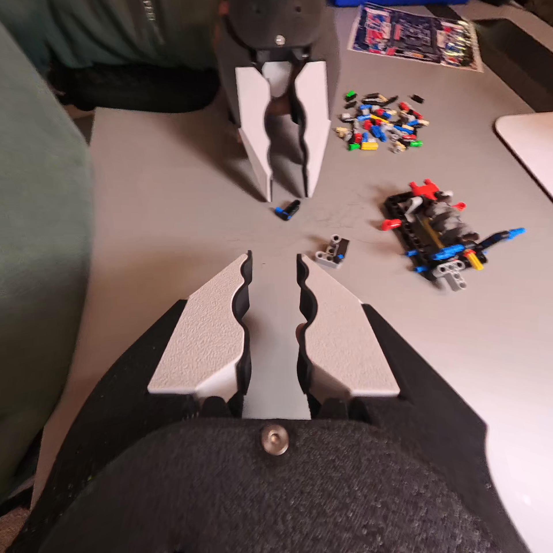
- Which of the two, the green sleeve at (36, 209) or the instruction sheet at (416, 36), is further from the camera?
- The instruction sheet.
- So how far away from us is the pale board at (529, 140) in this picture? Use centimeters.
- 27.8 centimetres.
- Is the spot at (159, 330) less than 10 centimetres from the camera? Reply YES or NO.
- YES.
